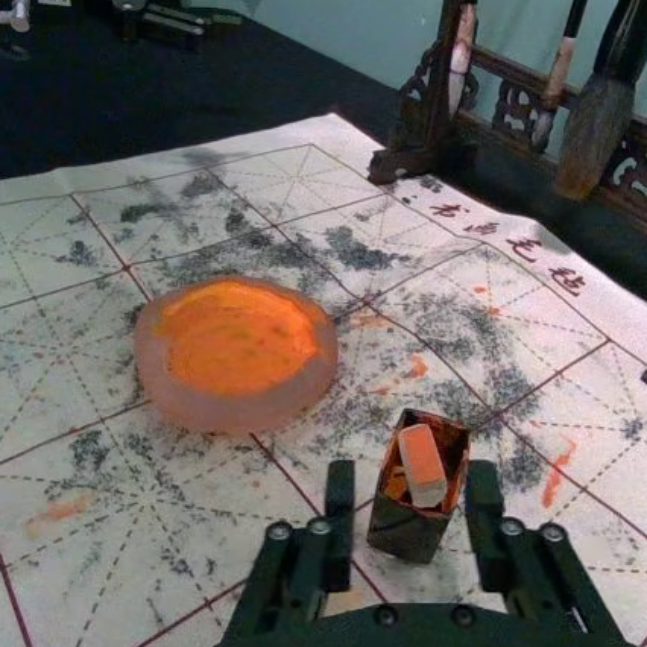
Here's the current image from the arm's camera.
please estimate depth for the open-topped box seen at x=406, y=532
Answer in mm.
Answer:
205 mm.
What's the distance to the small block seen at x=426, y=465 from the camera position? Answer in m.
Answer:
0.193 m.
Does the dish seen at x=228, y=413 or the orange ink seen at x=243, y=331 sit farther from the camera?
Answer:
The orange ink.
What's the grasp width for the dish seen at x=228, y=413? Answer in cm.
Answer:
9.2 cm.
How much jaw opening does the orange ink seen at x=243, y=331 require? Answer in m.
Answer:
0.069 m.
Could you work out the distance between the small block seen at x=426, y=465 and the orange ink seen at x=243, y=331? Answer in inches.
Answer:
5.3 in.
